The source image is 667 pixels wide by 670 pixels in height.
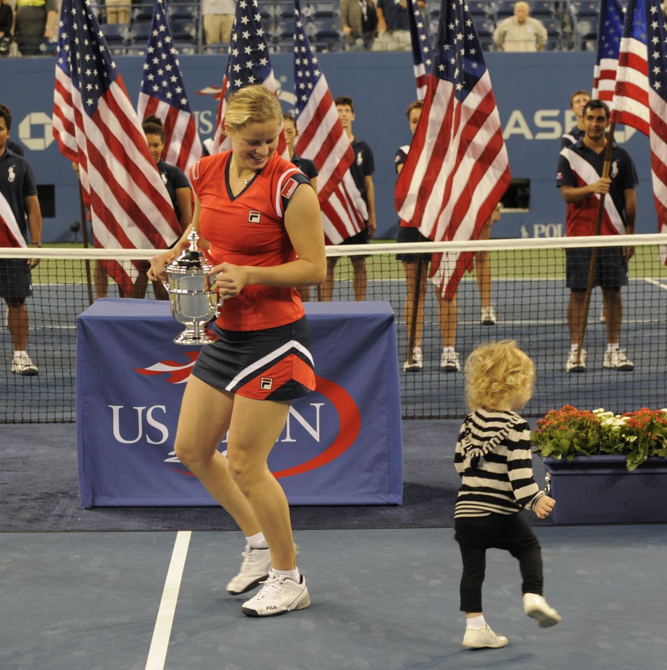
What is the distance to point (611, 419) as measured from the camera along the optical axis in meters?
5.65

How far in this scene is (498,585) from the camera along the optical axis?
15.6ft

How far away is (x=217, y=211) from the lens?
4281 mm

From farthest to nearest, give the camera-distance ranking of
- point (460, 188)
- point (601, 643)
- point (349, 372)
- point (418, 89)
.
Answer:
1. point (418, 89)
2. point (460, 188)
3. point (349, 372)
4. point (601, 643)

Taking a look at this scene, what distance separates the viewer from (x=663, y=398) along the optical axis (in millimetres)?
8383

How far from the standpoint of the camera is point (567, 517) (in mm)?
5562

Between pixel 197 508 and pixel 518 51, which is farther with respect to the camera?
pixel 518 51

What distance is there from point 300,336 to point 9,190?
5854 millimetres

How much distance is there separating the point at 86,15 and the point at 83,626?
206 inches

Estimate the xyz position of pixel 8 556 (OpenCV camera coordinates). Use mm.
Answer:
(-1566, 1068, 5164)

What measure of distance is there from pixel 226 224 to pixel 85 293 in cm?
956

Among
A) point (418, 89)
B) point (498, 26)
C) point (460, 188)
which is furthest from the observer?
point (498, 26)

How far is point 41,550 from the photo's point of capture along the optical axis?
5246 mm

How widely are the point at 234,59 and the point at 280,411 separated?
4.65 meters

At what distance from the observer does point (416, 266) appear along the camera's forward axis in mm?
9281

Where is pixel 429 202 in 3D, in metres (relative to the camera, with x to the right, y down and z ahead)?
(0.75, -1.04, 8.41)

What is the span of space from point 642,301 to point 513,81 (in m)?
7.48

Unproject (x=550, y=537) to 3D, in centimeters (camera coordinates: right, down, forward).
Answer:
(109, 102, 538)

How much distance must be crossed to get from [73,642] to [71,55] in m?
5.65

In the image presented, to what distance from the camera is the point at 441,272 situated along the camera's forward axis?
8.75m

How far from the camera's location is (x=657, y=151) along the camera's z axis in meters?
8.41

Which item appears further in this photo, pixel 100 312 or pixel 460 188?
pixel 460 188

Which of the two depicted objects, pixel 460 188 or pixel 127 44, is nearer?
pixel 460 188
